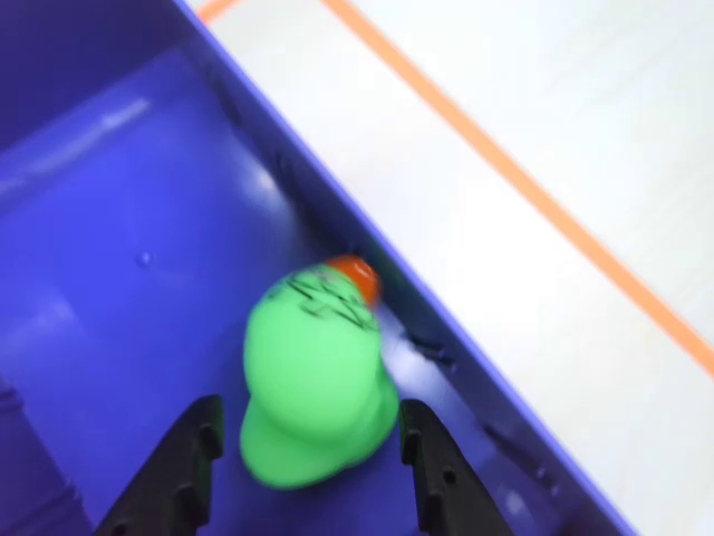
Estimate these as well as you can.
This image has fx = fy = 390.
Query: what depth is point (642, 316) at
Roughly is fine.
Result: approximately 163 millimeters
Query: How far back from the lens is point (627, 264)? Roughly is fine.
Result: approximately 172 millimeters
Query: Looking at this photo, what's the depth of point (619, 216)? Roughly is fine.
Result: approximately 179 millimeters
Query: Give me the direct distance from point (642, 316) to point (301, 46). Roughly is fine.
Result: approximately 209 millimeters
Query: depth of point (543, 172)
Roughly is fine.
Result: approximately 187 millimeters
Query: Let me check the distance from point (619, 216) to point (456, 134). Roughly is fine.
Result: approximately 84 millimeters
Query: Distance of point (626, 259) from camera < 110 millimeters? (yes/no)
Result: no
